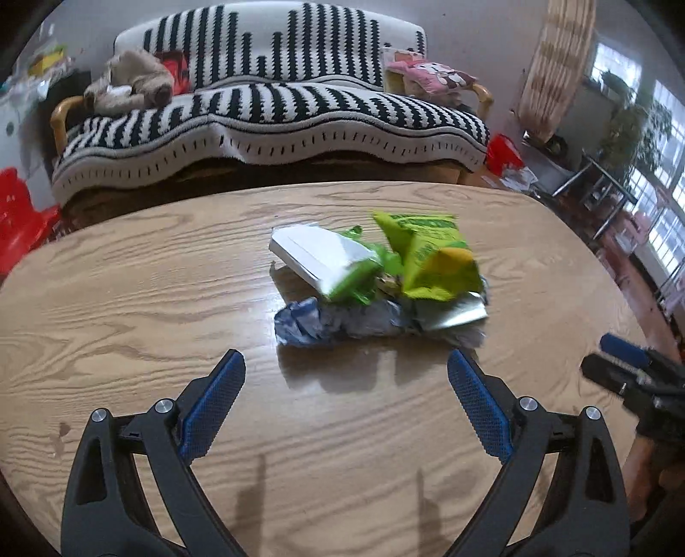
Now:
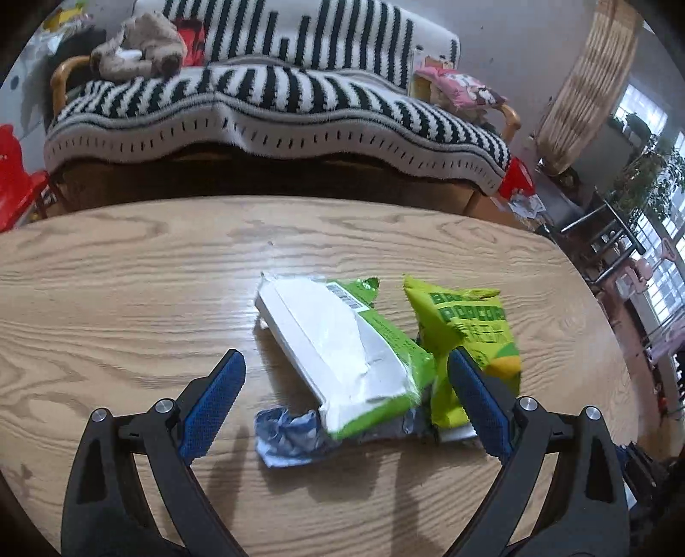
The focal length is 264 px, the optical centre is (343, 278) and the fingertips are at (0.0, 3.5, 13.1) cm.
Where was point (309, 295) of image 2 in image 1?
[304, 232]
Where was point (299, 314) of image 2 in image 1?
[298, 241]
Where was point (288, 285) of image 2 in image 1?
[290, 229]
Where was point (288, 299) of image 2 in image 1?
[290, 236]
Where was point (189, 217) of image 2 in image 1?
[209, 207]
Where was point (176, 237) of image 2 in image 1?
[200, 222]
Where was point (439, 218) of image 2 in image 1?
[414, 185]
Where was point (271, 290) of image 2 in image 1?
[281, 234]
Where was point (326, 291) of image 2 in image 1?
[316, 229]
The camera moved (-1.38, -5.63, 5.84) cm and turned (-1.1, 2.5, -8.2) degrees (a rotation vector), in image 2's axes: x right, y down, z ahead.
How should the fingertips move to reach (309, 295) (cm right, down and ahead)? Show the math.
In image 1: (304, 232)
Lens distortion: small
Corrected for the turn = (304, 232) rotated by (1.1, -2.5, 8.2) degrees = (299, 220)
Disparity in y = 220 - 295 = -75 px
Pixels from centre = 220 - 278 = -58 px
Depth = (focal length * move down - pixels from centre * move ahead) / disparity = (264 * (-5.63) - (-58) * 5.84) / (-75) = (-1486.32 - (-338.72)) / (-75) = -1147.6 / (-75) = 15.3 cm
Right of the camera = (x - centre x) * depth / focal length = (309 - 343) * 15.3 / 264 = -2.0 cm
Down from the camera = (y - centre y) * depth / focal length = (295 - 278) * 15.3 / 264 = 1.0 cm
Offset = (right, down, depth) - fingertips = (-2.0, 1.0, 15.3) - (0.0, 3.5, 13.1) = (-2.0, -2.5, 2.2) cm
Between the fingers? no
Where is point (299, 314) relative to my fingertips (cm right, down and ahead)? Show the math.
In image 1: (298, 241)
Lens distortion: small
Corrected for the turn = (298, 241) rotated by (1.1, -2.5, 8.2) degrees = (292, 229)
Disparity in y = 229 - 314 = -85 px
Pixels from centre = 229 - 278 = -49 px
Depth = (focal length * move down - pixels from centre * move ahead) / disparity = (264 * (-5.63) - (-49) * 5.84) / (-85) = (-1486.32 - (-286.16)) / (-85) = -1200.16 / (-85) = 14.1 cm
Right of the camera = (x - centre x) * depth / focal length = (299 - 343) * 14.1 / 264 = -2.4 cm
Down from the camera = (y - centre y) * depth / focal length = (314 - 278) * 14.1 / 264 = 1.9 cm
Offset = (right, down, depth) - fingertips = (-2.4, 1.9, 14.1) - (0.0, 3.5, 13.1) = (-2.4, -1.6, 1.0) cm
Between the fingers? maybe
